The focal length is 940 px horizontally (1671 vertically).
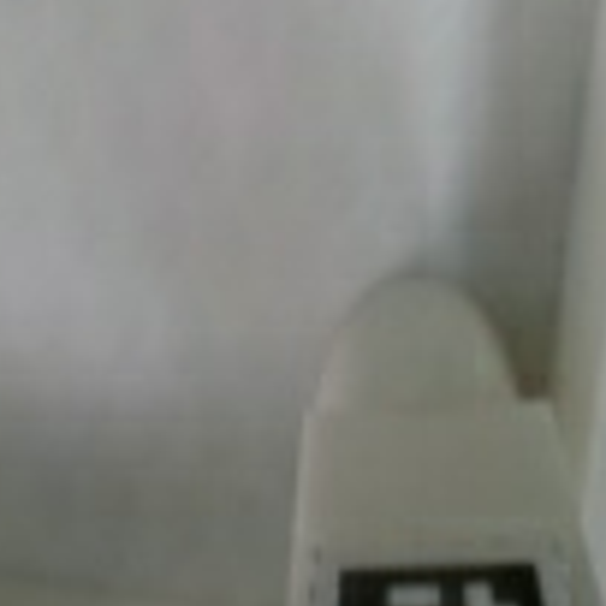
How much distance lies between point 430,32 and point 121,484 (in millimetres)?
62

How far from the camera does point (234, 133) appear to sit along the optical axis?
138 millimetres

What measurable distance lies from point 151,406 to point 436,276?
45 mm

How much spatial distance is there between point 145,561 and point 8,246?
34mm

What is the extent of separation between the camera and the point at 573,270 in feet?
0.446

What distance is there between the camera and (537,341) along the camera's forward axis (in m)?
0.141

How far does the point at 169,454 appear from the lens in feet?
0.488

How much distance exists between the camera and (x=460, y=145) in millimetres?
136

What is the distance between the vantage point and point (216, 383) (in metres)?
0.146

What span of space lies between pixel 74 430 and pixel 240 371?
0.087 feet

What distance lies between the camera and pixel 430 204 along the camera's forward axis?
13.8 centimetres

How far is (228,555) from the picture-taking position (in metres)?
0.151

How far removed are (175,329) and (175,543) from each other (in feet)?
0.068

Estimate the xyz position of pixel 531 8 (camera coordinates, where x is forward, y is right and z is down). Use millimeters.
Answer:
(132, 32, -23)

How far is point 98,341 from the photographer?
5.74 inches

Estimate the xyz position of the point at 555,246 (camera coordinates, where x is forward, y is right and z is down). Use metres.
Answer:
(0.138, 0.038, -0.005)

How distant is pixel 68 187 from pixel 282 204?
0.031 m

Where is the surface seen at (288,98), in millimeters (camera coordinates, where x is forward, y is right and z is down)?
(137, -2, -16)
